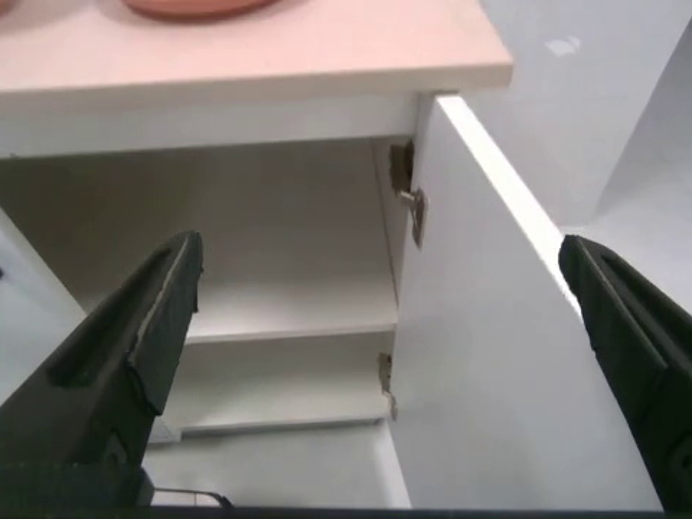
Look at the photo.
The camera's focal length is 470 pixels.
In this photo, of the white shelf seen at (280, 310) and the open cabinet seen at (180, 216), the more distant one is the open cabinet.
Looking through the camera, the worktop seen at (180, 65) is about 32.1 centimetres away.
The spot at (607, 61) lies at roughly 95.2 centimetres from the camera.
